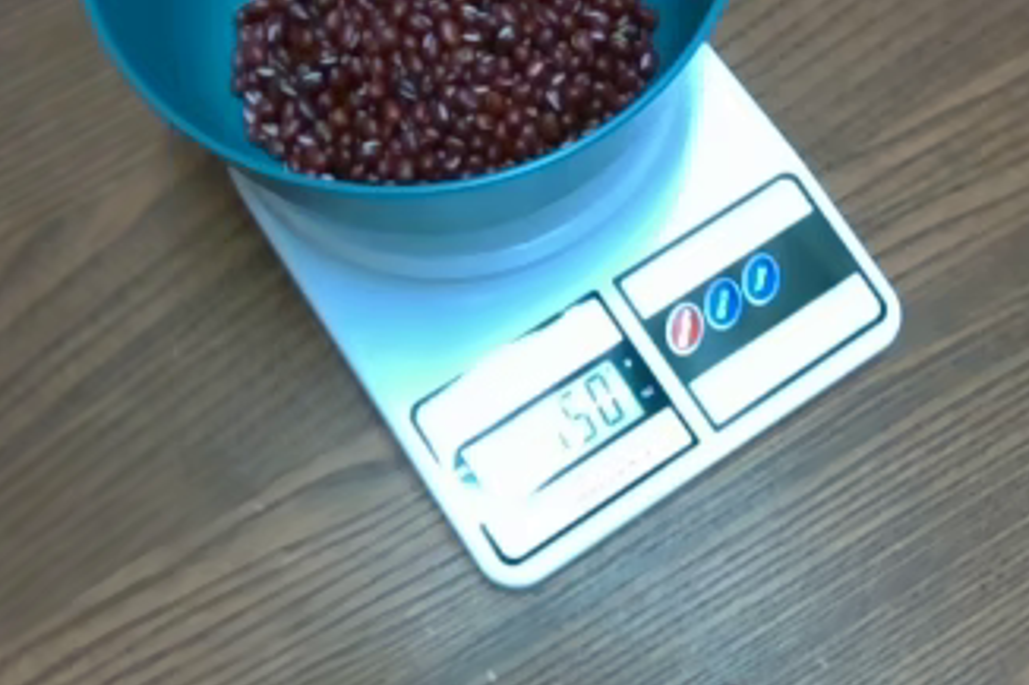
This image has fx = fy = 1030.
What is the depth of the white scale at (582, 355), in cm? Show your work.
Real span ≈ 15.1 cm
Edge pixels: (370, 392), (776, 130)
Span in pixels = √((776 - 370)² + (392 - 130)²) = 483 px
Distance from the camera = focal length · real span / span in pixels = 1030 · 15.1 / 483 = 32.2 cm
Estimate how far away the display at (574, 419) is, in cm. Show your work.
Real span ≈ 5.2 cm
Edge pixels: (480, 481), (628, 385)
Span in pixels = √((628 - 480)² + (481 - 385)²) = 176 px
Distance from the camera = focal length · real span / span in pixels = 1030 · 5.2 / 176 = 30.4 cm
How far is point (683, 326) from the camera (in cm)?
31.2
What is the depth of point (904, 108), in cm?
35.3
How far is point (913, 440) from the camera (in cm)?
32.2
